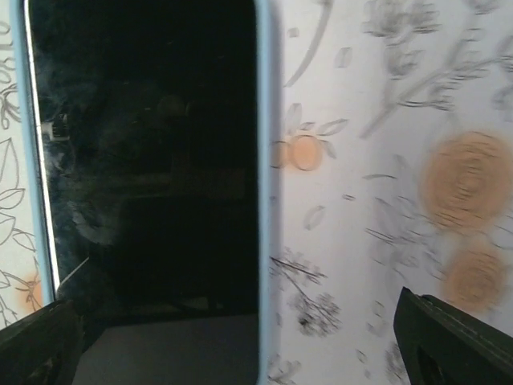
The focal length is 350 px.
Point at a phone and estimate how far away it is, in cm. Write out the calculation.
Pixel: (145, 73)
Edges: (29, 191), (270, 191)
Size in the image = 270 - 29 = 241 px
Physical size ≈ 8.5 cm
Distance from the camera = focal length · physical size / size in the image = 350 · 8.5 / 241 = 12.3 cm
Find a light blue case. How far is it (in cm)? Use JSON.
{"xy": [266, 55], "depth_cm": 11.8}
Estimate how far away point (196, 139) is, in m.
0.119
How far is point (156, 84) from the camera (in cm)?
11.5
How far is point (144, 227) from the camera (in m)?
0.123
